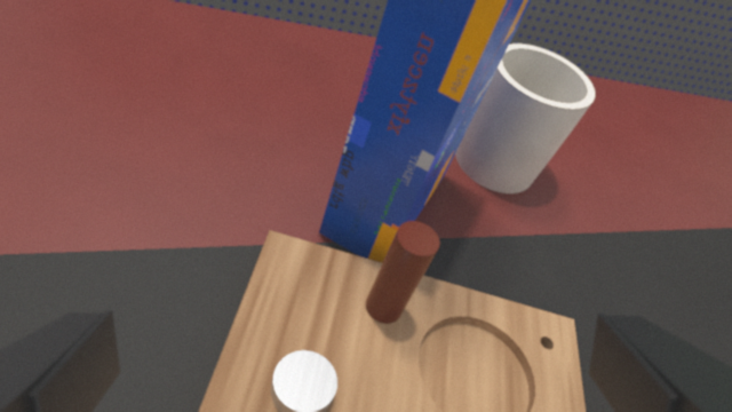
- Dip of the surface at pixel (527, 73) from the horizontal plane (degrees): 88
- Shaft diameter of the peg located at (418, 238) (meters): 0.017
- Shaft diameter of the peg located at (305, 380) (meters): 0.023
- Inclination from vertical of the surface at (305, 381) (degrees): 90
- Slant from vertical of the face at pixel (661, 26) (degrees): 0
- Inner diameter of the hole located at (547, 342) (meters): 0.007
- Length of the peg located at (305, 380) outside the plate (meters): 0.008
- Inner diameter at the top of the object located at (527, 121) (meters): 0.050
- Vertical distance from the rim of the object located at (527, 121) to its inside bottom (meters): 0.062
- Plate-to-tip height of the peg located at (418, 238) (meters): 0.048
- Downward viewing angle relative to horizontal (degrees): 45
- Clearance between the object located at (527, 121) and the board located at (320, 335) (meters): 0.089
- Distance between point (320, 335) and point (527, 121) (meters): 0.159
